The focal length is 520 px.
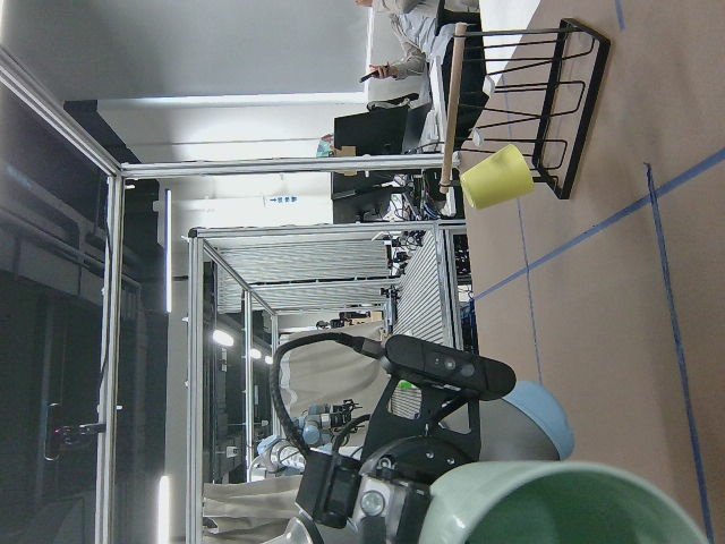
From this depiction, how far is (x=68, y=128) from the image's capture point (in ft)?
3.80

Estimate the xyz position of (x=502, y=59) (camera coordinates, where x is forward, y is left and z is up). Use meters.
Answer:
(0.977, -0.259, 0.393)

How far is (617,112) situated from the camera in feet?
2.09

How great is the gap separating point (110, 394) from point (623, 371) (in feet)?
3.65

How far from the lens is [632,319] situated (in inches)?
24.93

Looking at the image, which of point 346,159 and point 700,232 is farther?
point 346,159

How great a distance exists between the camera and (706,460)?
1.687 feet

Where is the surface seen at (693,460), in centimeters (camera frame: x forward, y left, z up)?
(53.3, -33.7, -19.5)

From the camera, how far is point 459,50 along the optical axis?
2.285ft

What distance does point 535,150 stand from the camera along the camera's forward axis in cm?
87.7

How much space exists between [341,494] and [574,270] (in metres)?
0.60

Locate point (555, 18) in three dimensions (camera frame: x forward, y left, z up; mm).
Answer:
(795, -292, 383)

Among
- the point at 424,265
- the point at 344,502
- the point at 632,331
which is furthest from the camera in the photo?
the point at 424,265

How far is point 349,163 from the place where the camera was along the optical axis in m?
1.41

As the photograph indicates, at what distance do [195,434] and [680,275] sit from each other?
1.65 meters

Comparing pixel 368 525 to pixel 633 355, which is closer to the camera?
pixel 368 525

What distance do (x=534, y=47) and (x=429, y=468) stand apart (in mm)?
791

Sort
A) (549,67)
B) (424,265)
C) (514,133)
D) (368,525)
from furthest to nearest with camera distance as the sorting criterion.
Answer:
(424,265), (514,133), (549,67), (368,525)

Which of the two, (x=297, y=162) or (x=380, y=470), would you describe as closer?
(x=380, y=470)

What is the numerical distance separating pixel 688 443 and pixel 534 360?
0.43 meters

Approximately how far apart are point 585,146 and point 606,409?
0.36 m

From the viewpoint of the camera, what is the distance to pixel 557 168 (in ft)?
2.64

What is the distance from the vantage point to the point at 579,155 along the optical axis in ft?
2.44
